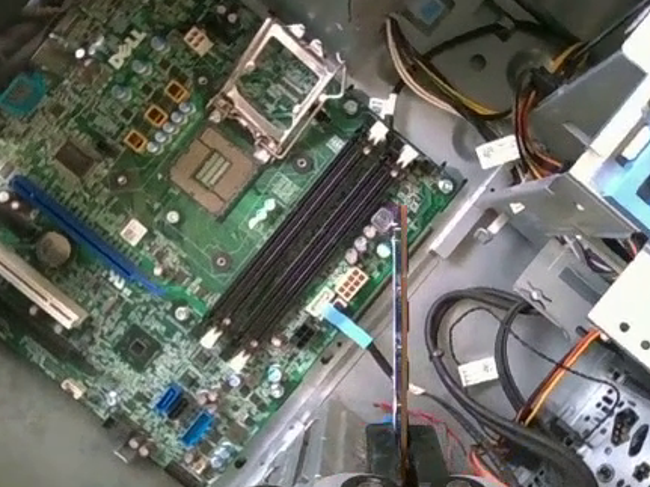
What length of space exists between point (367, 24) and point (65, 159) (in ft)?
0.631

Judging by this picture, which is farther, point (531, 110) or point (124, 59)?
point (124, 59)

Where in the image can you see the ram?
(397, 329)

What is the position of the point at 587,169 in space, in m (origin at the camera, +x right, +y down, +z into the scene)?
(0.092, -0.026, 0.204)

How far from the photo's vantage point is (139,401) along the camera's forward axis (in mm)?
362

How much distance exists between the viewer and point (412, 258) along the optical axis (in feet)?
1.187

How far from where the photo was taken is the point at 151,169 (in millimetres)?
359

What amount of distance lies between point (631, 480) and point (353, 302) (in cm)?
17.4

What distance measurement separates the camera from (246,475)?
1.216 ft

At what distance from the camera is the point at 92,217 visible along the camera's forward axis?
0.362 meters

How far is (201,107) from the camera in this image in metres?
0.356

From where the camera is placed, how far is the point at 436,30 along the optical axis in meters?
0.359

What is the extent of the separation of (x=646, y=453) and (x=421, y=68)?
241 mm

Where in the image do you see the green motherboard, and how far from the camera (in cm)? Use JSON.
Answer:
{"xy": [103, 103], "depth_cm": 35.9}

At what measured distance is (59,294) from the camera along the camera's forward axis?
356mm

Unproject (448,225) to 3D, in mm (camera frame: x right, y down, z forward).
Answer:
(75, -11, 359)

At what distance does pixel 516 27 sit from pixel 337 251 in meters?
0.173

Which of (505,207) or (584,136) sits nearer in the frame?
(584,136)
